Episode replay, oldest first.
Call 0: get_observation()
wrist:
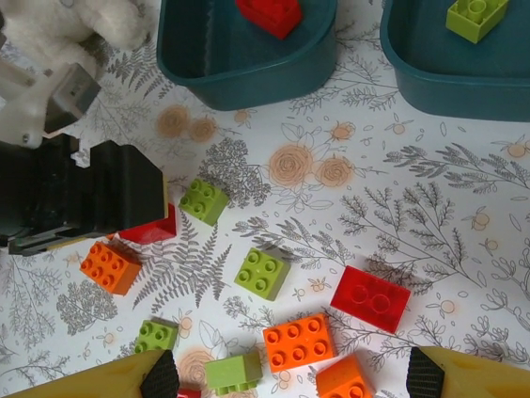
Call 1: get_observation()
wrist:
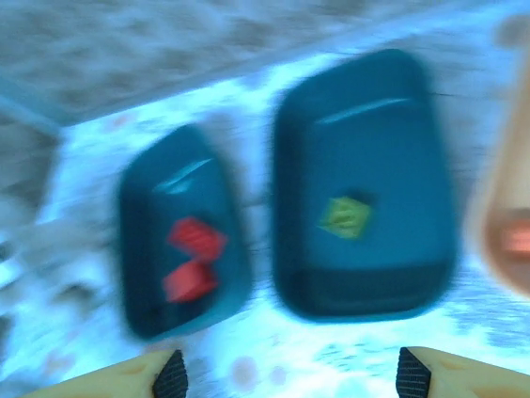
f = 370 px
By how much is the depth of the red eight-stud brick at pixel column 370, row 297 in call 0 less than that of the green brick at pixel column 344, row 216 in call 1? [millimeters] 101 mm
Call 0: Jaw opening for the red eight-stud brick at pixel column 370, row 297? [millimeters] 31 mm
